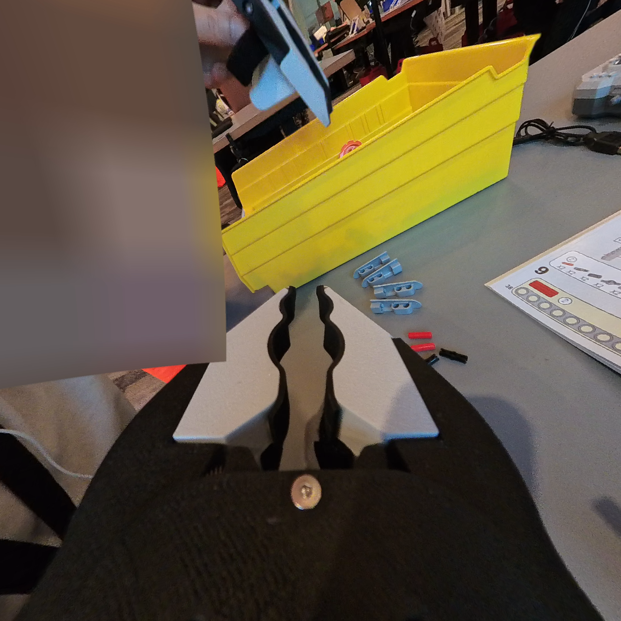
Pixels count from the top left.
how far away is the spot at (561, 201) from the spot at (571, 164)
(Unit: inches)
Close to 2.1 in.

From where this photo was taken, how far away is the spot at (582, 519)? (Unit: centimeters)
That's 10.5 cm.

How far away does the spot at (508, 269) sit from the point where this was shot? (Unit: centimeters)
Somewhere near 19.3 cm.

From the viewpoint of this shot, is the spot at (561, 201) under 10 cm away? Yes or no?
No

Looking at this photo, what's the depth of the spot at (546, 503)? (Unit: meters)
0.113 m from the camera.

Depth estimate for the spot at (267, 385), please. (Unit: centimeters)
Close to 7.7 cm.

